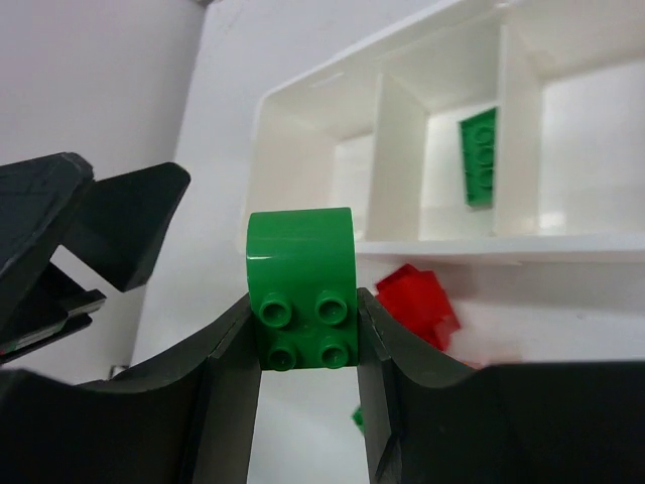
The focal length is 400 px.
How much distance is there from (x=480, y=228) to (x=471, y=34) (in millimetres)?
122

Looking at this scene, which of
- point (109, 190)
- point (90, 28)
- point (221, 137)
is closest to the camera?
point (109, 190)

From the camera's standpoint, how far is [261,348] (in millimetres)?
119

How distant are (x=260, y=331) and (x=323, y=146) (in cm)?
29.2

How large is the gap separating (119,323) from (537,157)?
74.5 centimetres

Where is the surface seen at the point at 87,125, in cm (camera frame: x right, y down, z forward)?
(-41.1, -20.7, 68.2)

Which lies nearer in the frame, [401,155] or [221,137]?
[401,155]

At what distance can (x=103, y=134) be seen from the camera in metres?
0.700

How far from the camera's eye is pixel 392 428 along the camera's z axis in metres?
0.065

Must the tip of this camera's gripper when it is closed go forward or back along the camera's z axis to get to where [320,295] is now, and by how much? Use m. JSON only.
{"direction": "back", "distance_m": 0.036}

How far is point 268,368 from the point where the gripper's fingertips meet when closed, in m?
0.036

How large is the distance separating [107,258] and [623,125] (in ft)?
0.961

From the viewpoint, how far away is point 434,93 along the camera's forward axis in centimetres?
29.5

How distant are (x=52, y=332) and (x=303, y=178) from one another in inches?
9.43

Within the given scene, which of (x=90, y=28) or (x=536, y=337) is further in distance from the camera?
(x=90, y=28)

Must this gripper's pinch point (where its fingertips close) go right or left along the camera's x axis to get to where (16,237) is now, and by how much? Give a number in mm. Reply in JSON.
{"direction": "left", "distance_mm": 96}

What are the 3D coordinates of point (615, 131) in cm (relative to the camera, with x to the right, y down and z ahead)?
(16.7, -6.5, 22.6)

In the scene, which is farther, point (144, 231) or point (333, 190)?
point (333, 190)

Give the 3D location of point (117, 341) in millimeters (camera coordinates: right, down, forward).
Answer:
(-389, 181, 742)

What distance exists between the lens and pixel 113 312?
28.98 inches

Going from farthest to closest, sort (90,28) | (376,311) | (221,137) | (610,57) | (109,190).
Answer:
(90,28) > (221,137) > (610,57) > (109,190) > (376,311)

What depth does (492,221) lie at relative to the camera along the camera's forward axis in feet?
0.882

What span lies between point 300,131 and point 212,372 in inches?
12.60

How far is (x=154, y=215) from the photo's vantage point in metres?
0.196

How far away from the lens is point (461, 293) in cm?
27.9

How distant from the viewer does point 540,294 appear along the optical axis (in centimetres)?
24.1

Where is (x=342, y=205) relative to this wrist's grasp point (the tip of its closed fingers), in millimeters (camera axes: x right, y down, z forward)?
(22, -57, 229)
